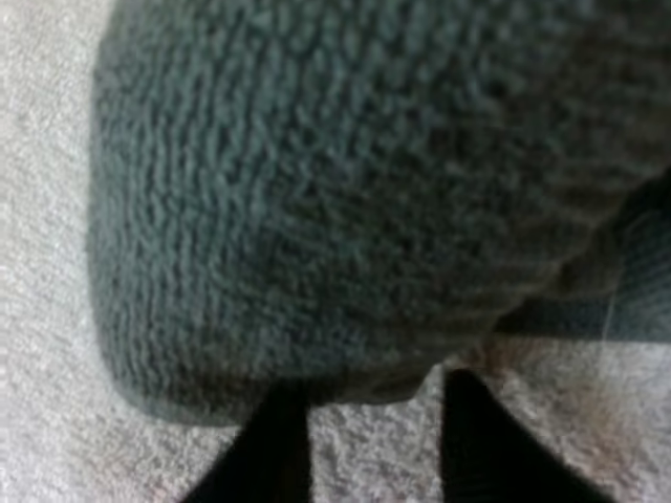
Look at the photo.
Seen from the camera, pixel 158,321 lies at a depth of 11 cm.
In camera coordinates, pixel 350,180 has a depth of 9 cm.
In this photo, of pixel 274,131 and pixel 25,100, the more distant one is pixel 25,100.
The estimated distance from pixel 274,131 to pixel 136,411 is 10 cm.
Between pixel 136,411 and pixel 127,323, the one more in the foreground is pixel 127,323.
